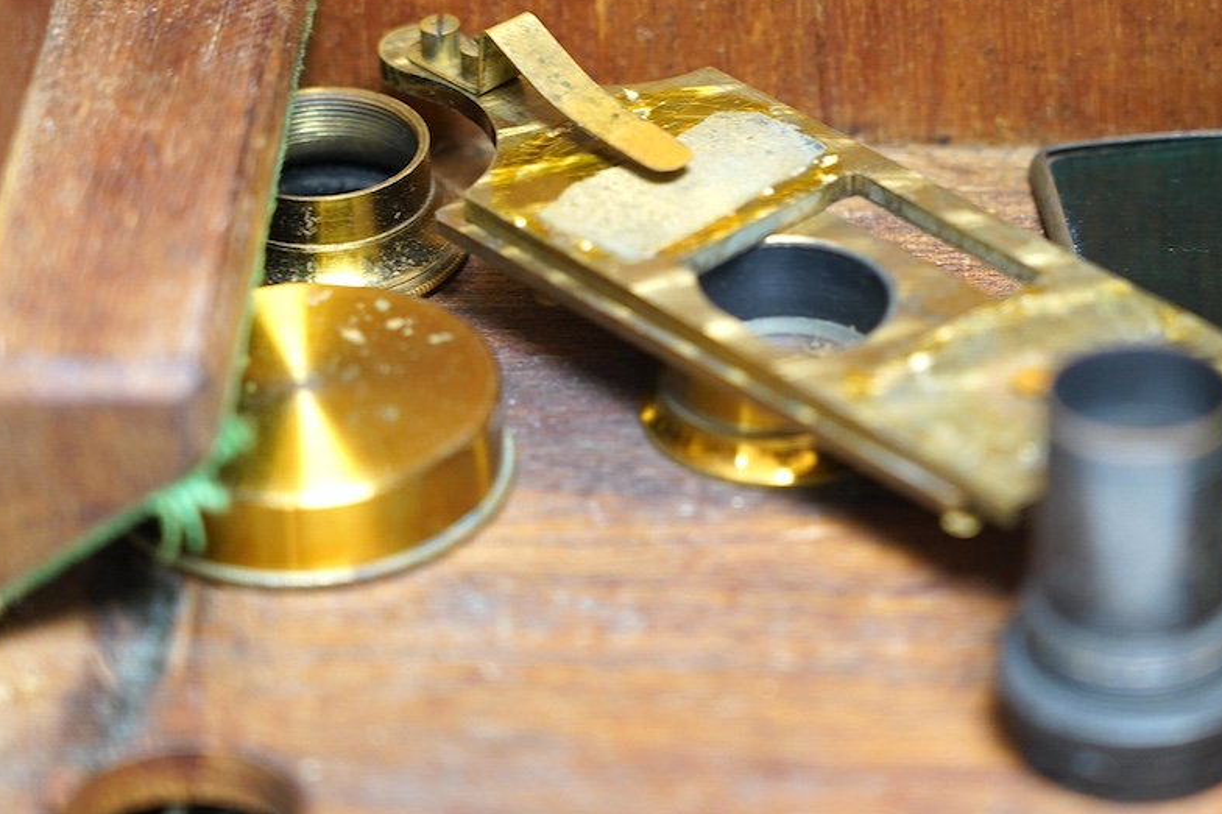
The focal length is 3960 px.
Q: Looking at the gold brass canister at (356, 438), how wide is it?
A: 1.3 inches
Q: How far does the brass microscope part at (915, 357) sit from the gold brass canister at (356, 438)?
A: 2.3 inches
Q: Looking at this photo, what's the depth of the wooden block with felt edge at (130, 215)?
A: 15.5 inches
